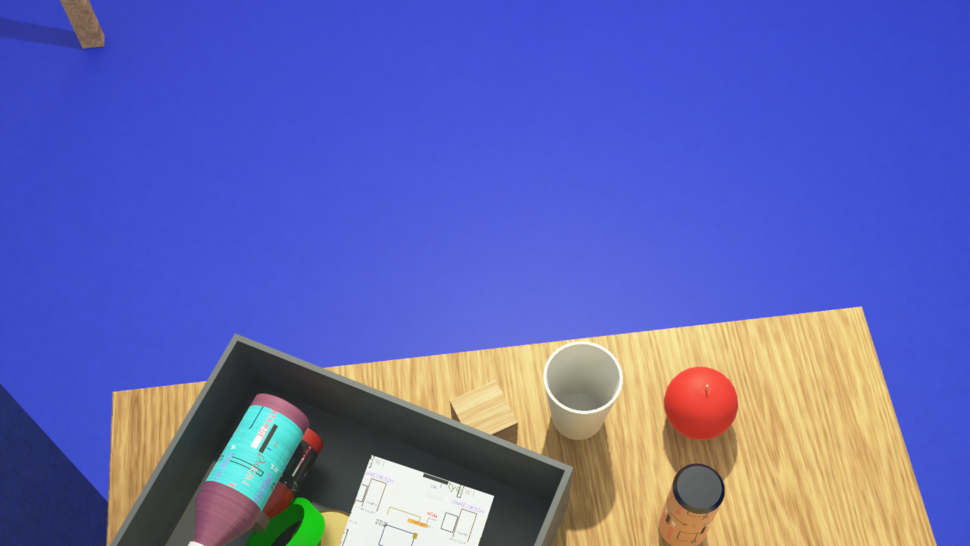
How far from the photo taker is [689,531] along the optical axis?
123.1cm

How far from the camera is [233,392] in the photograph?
52.54 inches

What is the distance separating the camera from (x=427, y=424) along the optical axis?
1.266 metres

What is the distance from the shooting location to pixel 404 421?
4.230 ft

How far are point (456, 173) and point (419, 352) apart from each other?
0.437 m

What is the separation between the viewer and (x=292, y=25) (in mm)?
2778

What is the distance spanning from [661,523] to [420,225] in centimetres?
131.6

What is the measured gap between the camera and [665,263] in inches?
96.19

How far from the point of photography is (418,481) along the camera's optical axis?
3.965 feet

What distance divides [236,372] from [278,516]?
0.168 meters

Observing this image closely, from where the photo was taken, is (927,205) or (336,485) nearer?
(336,485)

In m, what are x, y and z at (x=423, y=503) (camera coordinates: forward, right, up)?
(1.203, -0.063, -0.236)

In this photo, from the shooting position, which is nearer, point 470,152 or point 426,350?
point 426,350

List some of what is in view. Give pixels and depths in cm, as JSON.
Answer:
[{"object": "can", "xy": [691, 505], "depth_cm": 117.8}]

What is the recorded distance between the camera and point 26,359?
7.725ft

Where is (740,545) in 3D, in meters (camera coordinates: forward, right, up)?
(1.293, 0.281, -0.300)

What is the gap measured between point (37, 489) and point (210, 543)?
1.306 ft

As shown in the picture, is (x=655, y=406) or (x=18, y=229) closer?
(x=655, y=406)
